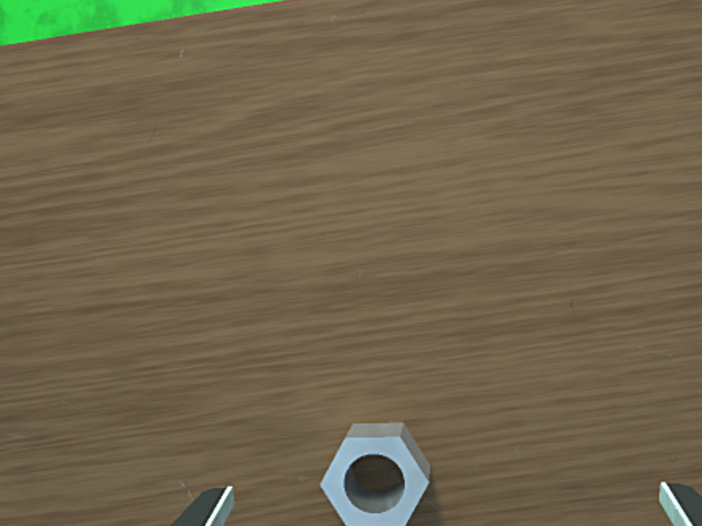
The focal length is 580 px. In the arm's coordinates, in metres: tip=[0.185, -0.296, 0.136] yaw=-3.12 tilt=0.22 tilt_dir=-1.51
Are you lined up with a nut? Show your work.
Nut: pixel (370, 503)
Where the gripper would land: (445, 403)
Gap right in the image ≈ -0.027 m
Gap up in the image ≈ -0.033 m
Image right, in the arm's axes = (cos(yaw), sin(yaw)) = (cos(-3.12), sin(-3.12)) = (-1.000, -0.022)
Image up, in the arm's axes = (-sin(yaw), cos(yaw)) = (0.022, -1.000)
Move = gap right · image right + gap up · image up = -0.027 · (-1.000, -0.022) + (-0.033) · (0.022, -1.000) = (0.026, 0.034) m
Target = tip + move = (0.185, -0.296) + (0.026, 0.034) = (0.211, -0.262) m
Length of the move = √(0.026² + 0.034²) = 0.043 m
Lined up (within 0.02 m)? 0.043 ≥ 0.02, so no
